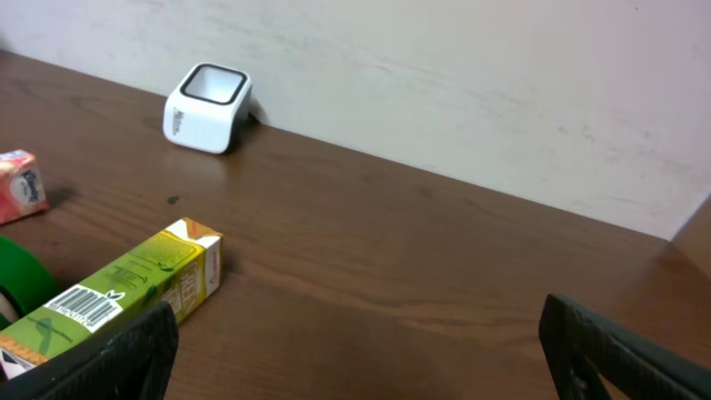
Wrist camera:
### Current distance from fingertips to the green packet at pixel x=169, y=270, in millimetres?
182 mm

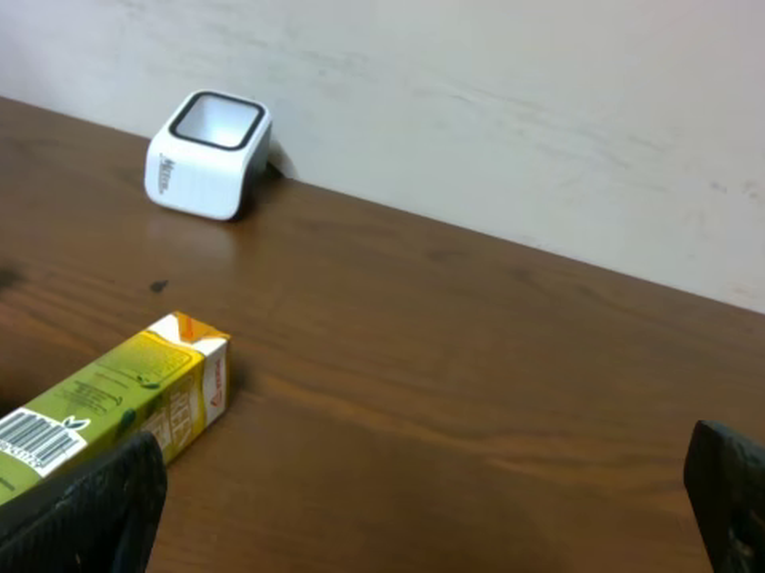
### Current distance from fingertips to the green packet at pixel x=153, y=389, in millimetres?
181 mm

